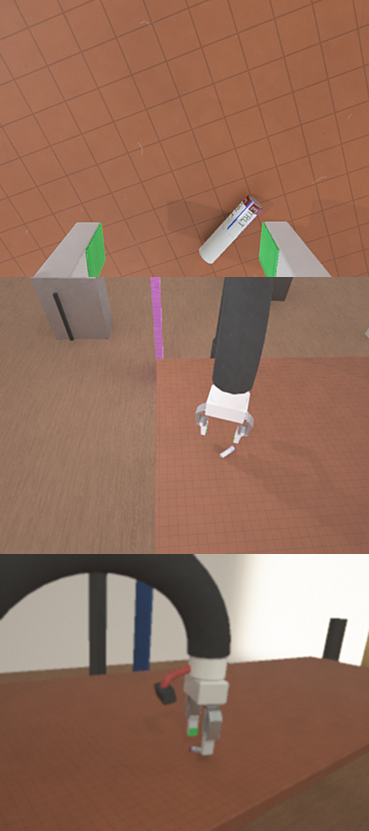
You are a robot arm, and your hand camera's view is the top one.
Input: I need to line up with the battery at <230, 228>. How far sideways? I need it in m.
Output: Best guess: 0.026 metres right.
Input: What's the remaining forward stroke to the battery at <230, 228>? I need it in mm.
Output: About 28 millimetres.
